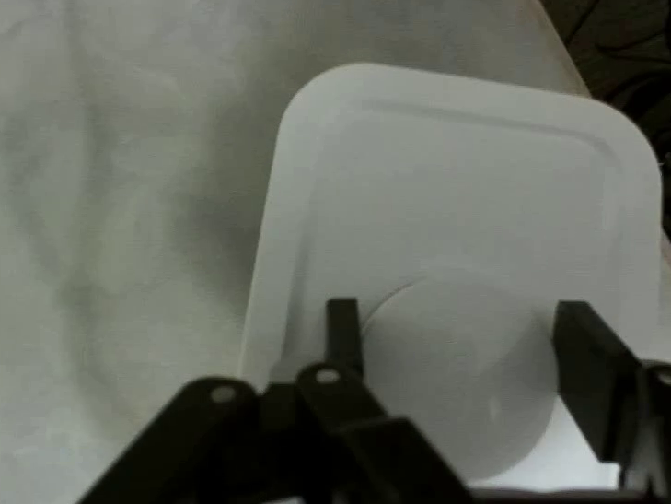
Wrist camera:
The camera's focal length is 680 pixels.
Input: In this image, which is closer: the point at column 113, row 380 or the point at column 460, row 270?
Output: The point at column 460, row 270
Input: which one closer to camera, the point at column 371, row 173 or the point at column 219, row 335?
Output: The point at column 371, row 173
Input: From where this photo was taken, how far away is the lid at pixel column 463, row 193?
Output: ~6.9 in
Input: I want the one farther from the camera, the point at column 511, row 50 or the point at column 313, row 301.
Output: The point at column 511, row 50
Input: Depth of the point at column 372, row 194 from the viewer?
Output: ~6.9 in
